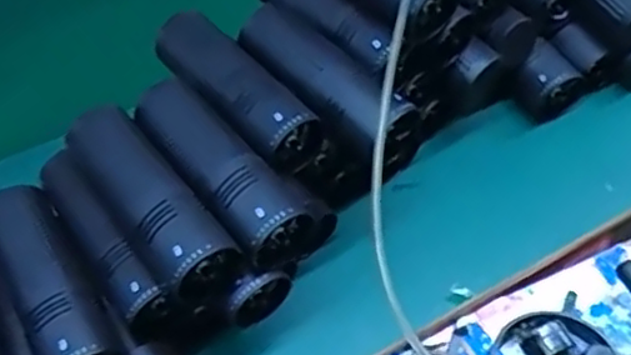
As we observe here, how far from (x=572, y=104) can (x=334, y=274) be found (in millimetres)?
319

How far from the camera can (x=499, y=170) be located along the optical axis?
734 mm

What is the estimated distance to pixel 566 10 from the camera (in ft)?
2.501

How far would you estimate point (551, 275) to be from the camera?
2.221ft

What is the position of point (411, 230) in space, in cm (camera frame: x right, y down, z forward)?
(8.6, 4.8, 67.8)

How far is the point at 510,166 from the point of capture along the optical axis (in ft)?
2.424

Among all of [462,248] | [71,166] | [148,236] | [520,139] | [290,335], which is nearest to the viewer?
[148,236]

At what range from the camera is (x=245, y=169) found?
0.510 meters

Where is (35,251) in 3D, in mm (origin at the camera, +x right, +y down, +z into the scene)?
(-216, 57, 560)

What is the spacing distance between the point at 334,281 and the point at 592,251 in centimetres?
23.8

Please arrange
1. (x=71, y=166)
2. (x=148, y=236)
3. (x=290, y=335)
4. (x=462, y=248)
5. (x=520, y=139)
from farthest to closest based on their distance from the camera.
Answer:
(x=520, y=139) → (x=462, y=248) → (x=290, y=335) → (x=71, y=166) → (x=148, y=236)

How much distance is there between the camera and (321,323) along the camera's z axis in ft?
2.041

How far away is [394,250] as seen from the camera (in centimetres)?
66.2

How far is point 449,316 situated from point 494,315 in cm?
4.8

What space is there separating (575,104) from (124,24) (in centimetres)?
51.4

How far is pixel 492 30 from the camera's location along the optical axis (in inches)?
27.43

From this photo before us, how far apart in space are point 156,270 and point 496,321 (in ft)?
1.015

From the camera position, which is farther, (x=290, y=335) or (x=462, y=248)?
(x=462, y=248)

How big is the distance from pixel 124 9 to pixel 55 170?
0.374m

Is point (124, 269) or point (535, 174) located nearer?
point (124, 269)

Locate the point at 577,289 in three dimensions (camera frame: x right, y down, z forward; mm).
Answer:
(230, 99, 671)

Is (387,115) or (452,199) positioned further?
(452,199)

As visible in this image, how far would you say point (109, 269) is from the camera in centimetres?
52.4
